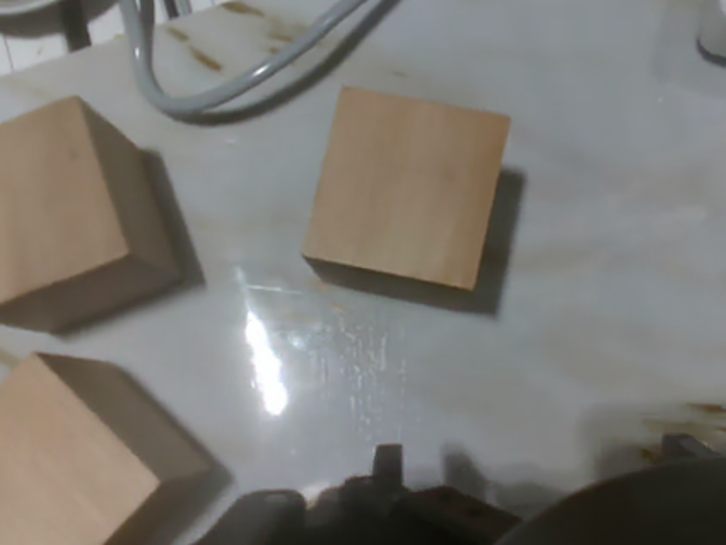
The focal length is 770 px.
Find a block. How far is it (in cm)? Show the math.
Location: (414, 158)
Endpoints: (389, 271), (424, 101)
Apparent size = √((424 − 389)² + (271 − 101)²) = 174 px
Real size ≈ 5.9 cm
Distance = focal length × real size / apparent size = 770 × 5.9 / 174 = 26.1 cm
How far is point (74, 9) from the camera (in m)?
0.335
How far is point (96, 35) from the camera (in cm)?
33.3
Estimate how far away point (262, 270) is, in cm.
31.0
